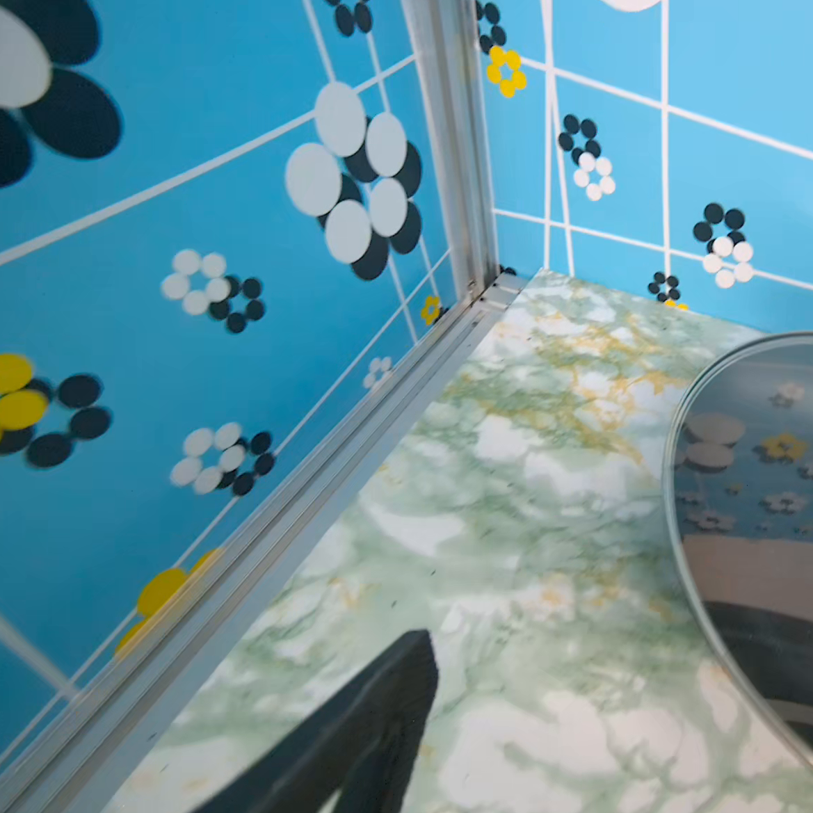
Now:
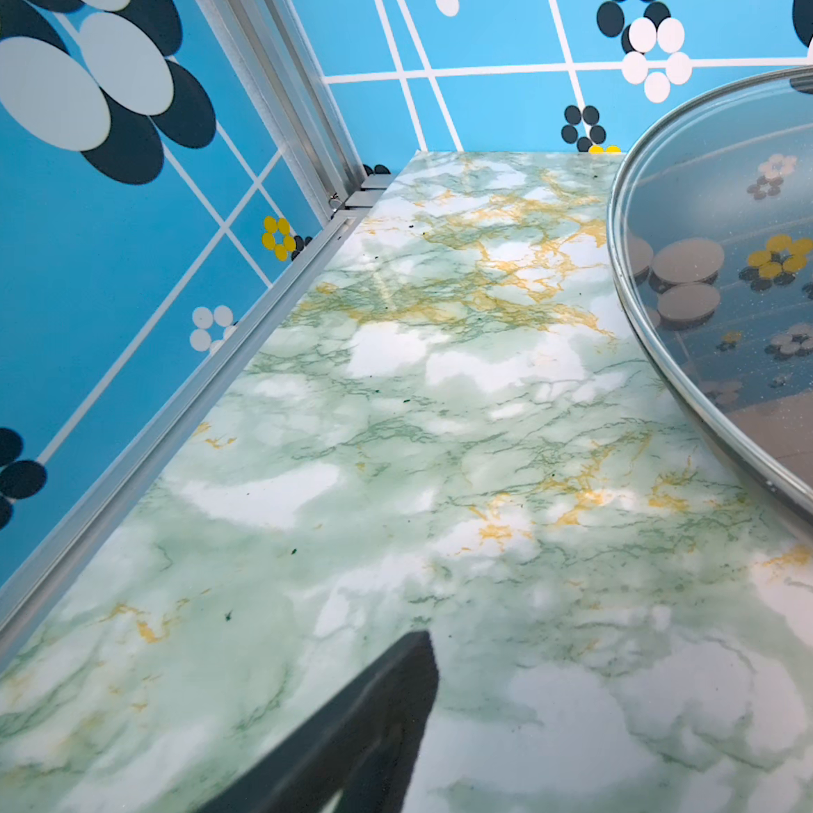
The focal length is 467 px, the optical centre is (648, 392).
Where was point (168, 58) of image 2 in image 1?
[408, 199]
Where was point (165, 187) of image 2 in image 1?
[382, 280]
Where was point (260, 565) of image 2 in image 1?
[412, 575]
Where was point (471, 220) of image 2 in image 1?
[571, 345]
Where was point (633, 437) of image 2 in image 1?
[647, 555]
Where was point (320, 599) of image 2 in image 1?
[446, 609]
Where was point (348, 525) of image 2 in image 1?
[465, 564]
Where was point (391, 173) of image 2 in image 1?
[518, 277]
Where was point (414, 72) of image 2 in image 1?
[556, 223]
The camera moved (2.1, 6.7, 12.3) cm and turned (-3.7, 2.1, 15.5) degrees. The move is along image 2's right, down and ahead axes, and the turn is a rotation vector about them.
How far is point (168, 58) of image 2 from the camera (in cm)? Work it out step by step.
Same point in image 1: (408, 199)
Lens distortion: small, but non-square pixels can throw off triangulation
Estimated depth ≈ 28.7 cm
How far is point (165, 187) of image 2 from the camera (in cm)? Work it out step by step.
Same point in image 1: (382, 280)
Lens distortion: small, but non-square pixels can throw off triangulation
Estimated depth ≈ 28.8 cm
